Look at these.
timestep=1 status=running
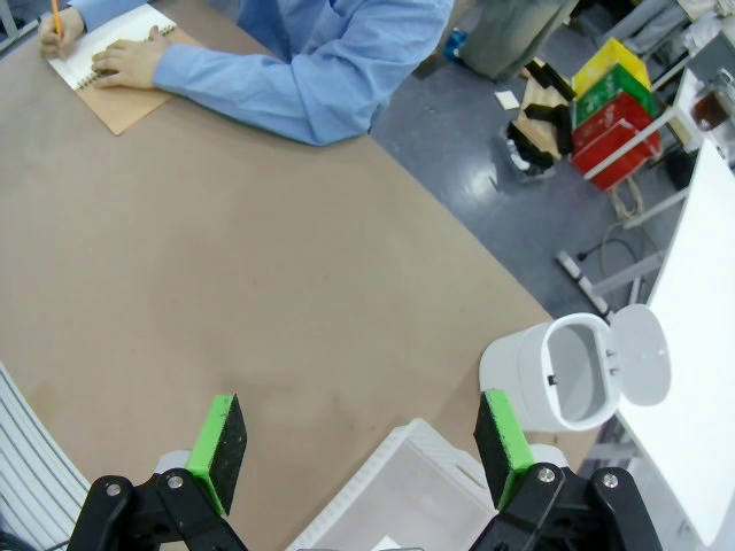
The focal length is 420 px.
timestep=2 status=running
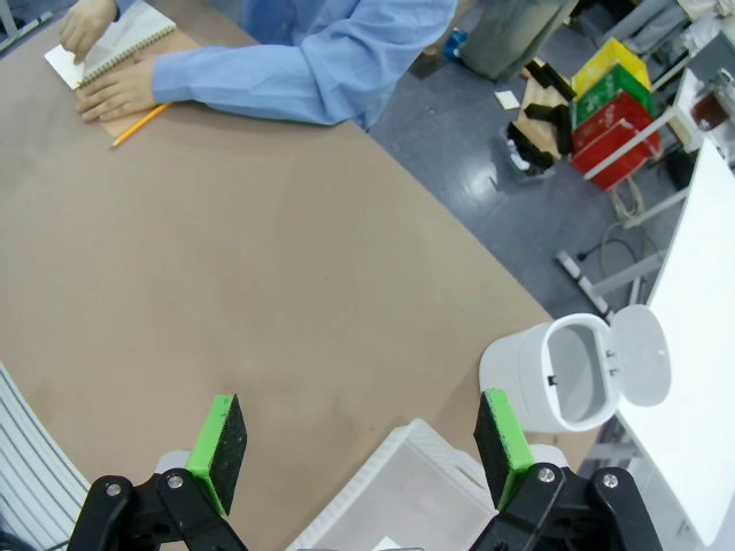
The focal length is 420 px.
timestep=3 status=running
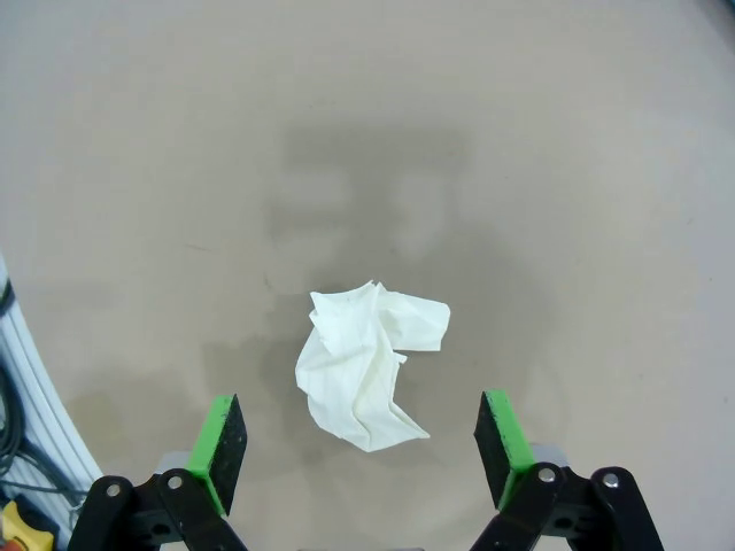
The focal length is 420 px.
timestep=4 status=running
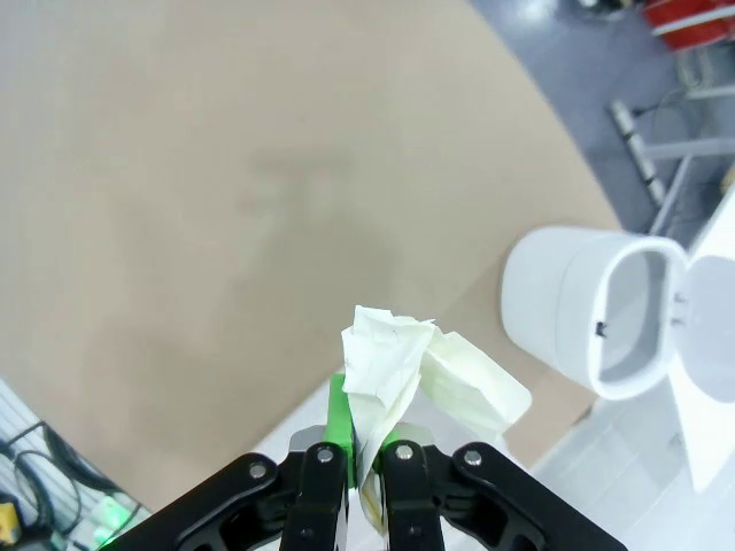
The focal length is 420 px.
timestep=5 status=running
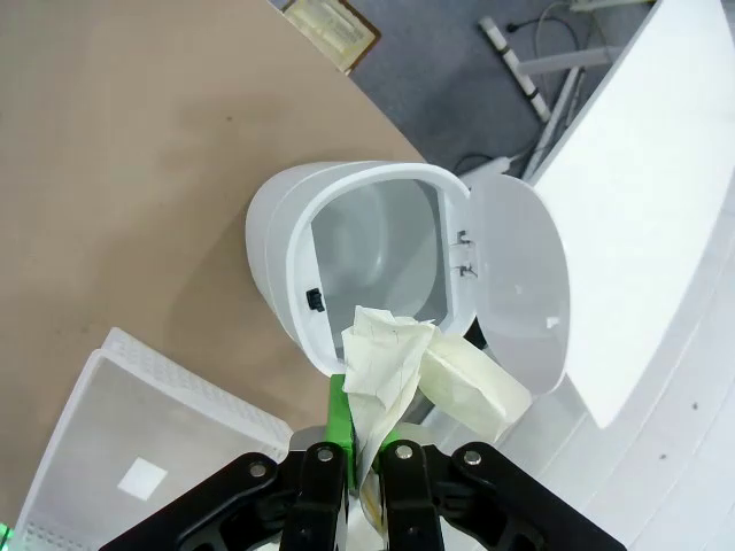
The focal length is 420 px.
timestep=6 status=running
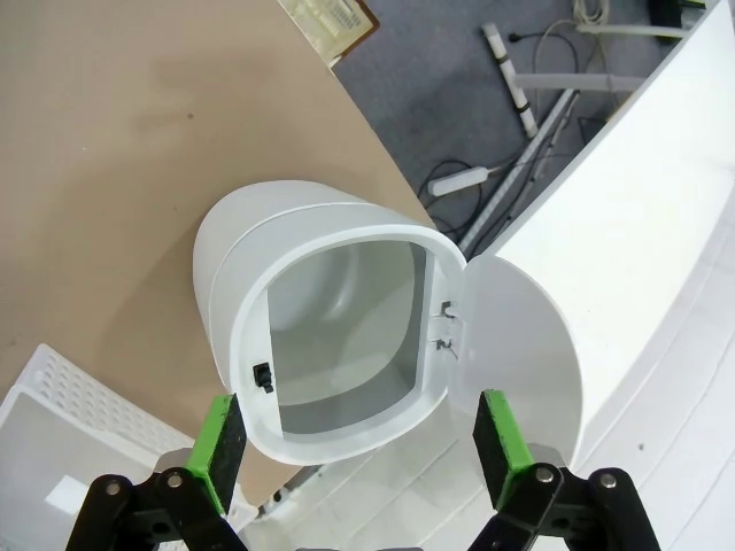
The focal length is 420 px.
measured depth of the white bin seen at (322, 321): 33.5 centimetres
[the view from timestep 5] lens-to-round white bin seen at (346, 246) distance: 36.4 centimetres
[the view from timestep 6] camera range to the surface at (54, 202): 21.1 centimetres
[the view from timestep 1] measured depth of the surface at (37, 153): 45.0 centimetres
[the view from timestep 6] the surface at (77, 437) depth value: 27.2 centimetres
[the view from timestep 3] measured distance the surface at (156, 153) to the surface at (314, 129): 7.7 centimetres
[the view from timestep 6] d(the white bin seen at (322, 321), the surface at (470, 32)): 137.8 centimetres
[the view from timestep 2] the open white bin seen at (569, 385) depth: 51.6 centimetres
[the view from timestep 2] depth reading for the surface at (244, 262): 49.5 centimetres
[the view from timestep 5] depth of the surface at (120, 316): 30.0 centimetres
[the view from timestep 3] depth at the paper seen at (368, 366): 15.7 centimetres
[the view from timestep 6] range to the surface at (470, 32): 126.4 centimetres
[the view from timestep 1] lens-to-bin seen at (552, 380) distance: 41.6 centimetres
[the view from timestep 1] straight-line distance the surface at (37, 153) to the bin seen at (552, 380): 74.6 centimetres
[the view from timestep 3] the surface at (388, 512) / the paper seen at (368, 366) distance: 10.5 centimetres
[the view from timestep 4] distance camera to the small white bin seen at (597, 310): 27.3 centimetres
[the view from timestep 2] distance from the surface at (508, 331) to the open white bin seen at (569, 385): 11.7 centimetres
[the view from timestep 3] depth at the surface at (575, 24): 15.8 centimetres
